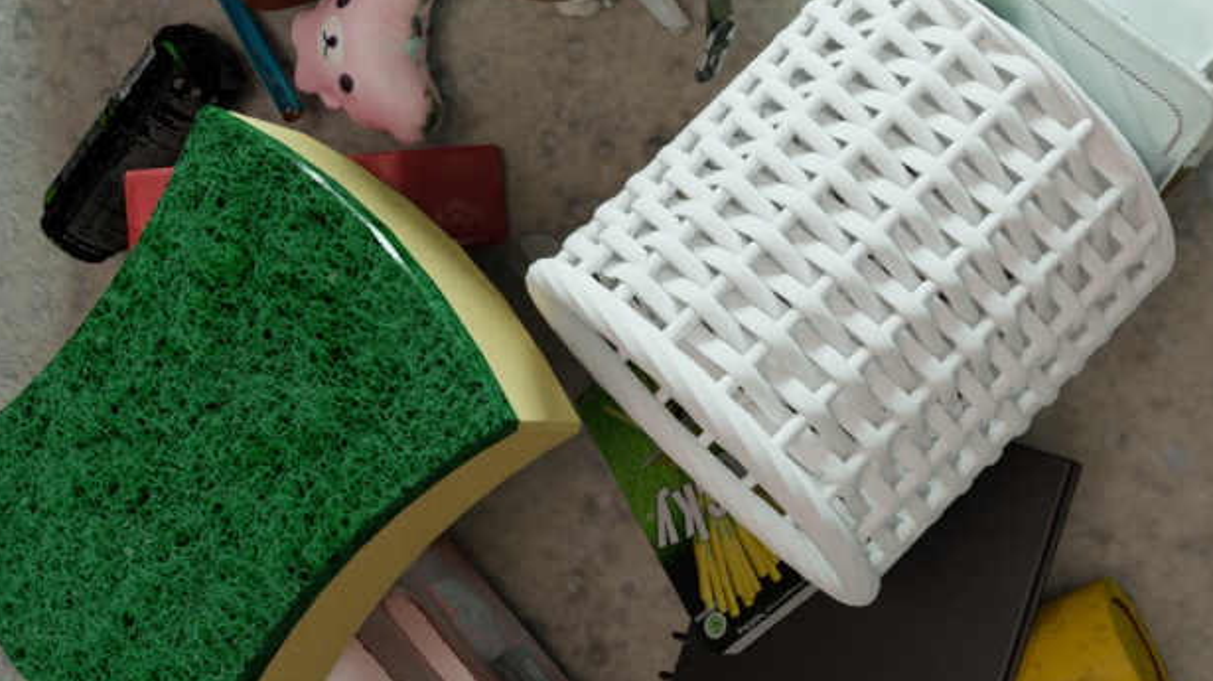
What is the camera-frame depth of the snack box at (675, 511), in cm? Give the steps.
Edge pixels: (576, 401), (795, 608)
Actual size parallel to the image plane ≈ 14.2 cm
Size in pixels = √((795 - 576)² + (608 - 401)²) = 301 px
Focal length ≈ 1810 px
Depth = focal length × actual size / size in pixels = 1810 × 14.2 / 301 = 85.4 cm
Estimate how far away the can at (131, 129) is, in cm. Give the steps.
Edge pixels: (220, 36), (60, 250)
Actual size parallel to the image plane ≈ 14.3 cm
Size in pixels = √((220 - 60)² + (250 - 36)²) = 267 px
Depth = focal length × actual size / size in pixels = 1810 × 14.3 / 267 = 96.9 cm
